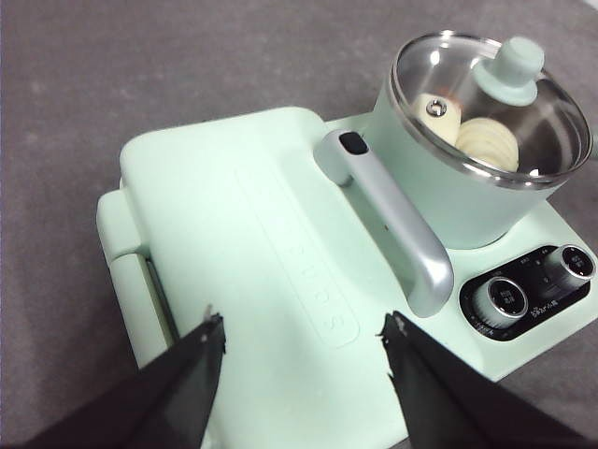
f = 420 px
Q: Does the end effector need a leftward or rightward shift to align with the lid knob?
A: right
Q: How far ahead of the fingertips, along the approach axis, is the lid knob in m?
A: 0.207
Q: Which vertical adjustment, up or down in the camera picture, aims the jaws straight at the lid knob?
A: up
